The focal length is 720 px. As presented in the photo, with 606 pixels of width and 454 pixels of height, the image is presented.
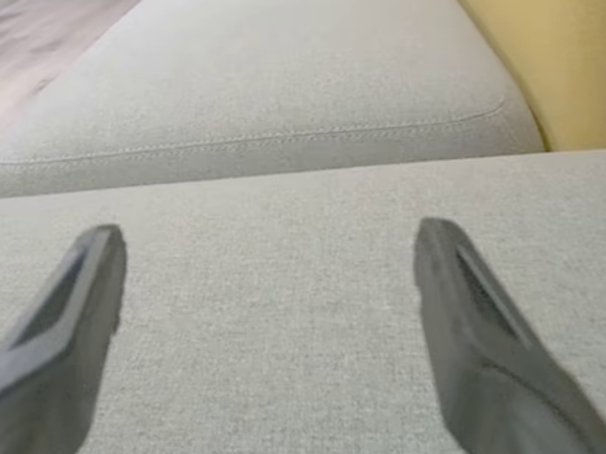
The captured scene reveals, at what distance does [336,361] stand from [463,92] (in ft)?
1.472

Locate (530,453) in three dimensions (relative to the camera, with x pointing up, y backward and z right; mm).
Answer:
(-23, -75, 23)

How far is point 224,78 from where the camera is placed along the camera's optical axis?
0.734 m

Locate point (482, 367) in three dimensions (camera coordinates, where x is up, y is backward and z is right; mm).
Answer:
(-16, -85, 21)

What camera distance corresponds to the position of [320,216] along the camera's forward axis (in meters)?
0.408

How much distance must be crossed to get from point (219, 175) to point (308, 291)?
1.124ft

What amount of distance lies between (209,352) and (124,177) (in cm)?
39.6

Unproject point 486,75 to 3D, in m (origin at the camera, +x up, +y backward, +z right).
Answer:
(0.151, -0.717, 0.181)

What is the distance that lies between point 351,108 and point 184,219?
28.5cm

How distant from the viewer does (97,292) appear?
0.095m

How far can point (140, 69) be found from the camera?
79.1cm

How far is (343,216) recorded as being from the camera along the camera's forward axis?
40.5cm

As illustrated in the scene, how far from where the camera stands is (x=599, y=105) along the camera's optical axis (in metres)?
0.598

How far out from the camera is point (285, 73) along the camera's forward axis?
2.358 feet

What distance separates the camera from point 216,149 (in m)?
0.660

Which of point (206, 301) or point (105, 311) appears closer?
point (105, 311)

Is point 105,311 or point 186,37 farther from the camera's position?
point 186,37

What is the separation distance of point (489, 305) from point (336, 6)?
889mm

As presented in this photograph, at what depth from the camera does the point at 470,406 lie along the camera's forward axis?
0.284 feet

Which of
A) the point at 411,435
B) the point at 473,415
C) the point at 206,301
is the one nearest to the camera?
the point at 473,415

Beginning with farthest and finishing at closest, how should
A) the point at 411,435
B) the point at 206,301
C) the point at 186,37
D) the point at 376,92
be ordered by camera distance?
the point at 186,37 → the point at 376,92 → the point at 206,301 → the point at 411,435

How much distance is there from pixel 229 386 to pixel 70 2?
3508mm

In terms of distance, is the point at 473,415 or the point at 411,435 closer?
the point at 473,415
